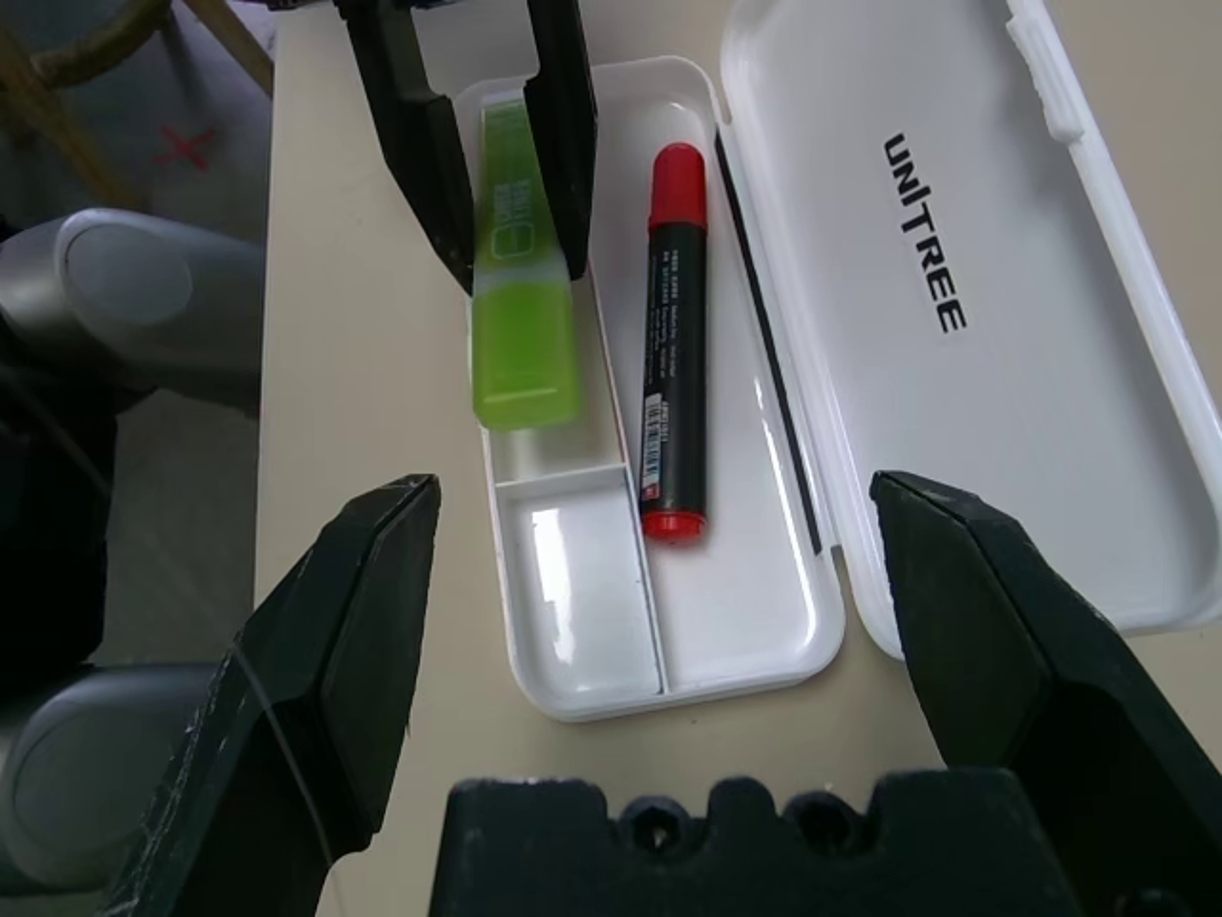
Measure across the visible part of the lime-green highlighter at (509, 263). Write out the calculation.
True span ≈ 2.4 cm
Endpoints: (476, 265), (563, 260)
Apparent span = √((563 - 476)² + (265 - 260)²) = 87 px
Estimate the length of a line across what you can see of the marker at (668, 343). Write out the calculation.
True span ≈ 1.7 cm
Endpoints: (646, 343), (705, 343)
Apparent span = 705 - 646 = 59 px
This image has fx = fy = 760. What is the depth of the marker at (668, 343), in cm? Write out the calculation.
Distance from the camera = focal length × true span / apparent span = 760 × 1.7 / 59 = 21.9 cm
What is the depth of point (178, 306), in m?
0.395
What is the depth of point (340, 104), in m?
0.260
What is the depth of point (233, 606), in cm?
100.9
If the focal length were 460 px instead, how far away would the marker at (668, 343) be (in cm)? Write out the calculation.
Distance from the camera = focal length × true span / apparent span = 460 × 1.7 / 59 = 13.3 cm
